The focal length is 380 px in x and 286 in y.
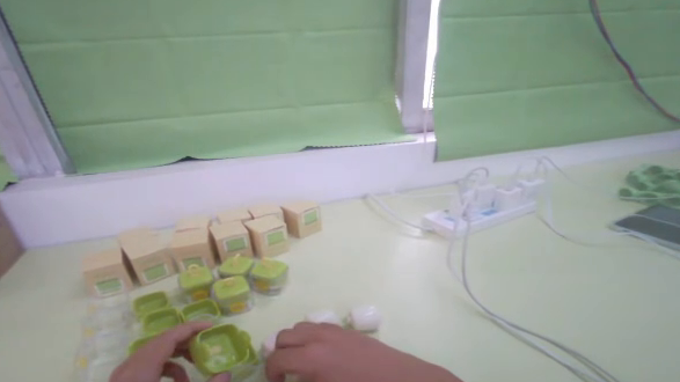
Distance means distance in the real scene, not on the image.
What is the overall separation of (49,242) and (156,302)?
33.4 cm

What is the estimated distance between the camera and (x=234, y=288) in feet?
1.54

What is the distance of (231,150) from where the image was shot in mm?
748

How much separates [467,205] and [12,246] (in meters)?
0.80

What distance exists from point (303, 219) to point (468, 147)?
0.45m

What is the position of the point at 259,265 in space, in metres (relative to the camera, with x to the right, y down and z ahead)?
(-0.113, 0.135, 0.519)

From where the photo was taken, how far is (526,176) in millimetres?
704

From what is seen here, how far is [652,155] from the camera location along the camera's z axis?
3.300 feet

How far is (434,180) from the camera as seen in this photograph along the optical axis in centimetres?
85.0

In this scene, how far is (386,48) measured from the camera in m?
0.81

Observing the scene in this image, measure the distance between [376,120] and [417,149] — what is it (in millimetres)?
130

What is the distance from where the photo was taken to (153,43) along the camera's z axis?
66.4cm

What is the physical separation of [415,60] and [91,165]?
0.72m

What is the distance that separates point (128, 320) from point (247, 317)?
149mm

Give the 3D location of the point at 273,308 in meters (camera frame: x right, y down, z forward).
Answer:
(-0.086, 0.198, 0.484)

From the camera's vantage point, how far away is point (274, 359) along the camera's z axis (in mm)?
332

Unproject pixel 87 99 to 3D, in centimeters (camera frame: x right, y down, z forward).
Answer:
(-49.5, -24.0, 68.3)

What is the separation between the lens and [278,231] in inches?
23.24
